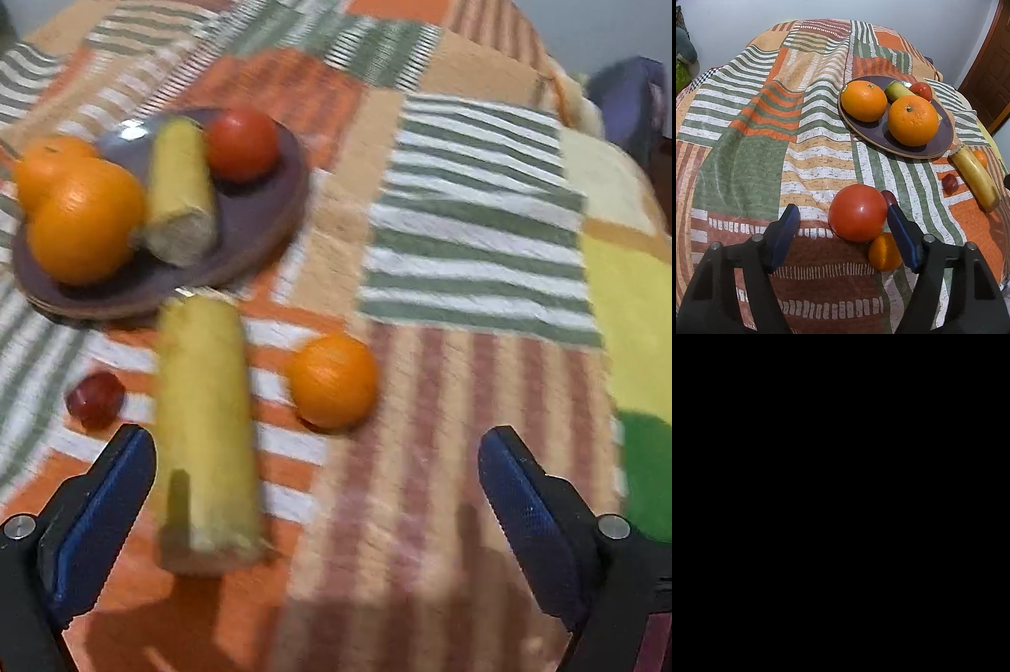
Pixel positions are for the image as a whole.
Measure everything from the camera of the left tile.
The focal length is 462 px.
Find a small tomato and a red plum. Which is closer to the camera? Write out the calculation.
Small tomato: pixel (244, 144), depth ~ 24.6 cm
Red plum: pixel (96, 402), depth ~ 17.6 cm
Compare the depths: 17.6 < 24.6
Closer: red plum
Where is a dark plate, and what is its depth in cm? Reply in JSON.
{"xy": [277, 207], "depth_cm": 23.8}
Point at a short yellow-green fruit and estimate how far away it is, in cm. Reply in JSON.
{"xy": [178, 189], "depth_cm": 22.1}
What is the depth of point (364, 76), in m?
0.39
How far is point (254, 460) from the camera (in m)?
0.15
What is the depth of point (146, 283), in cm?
22.7
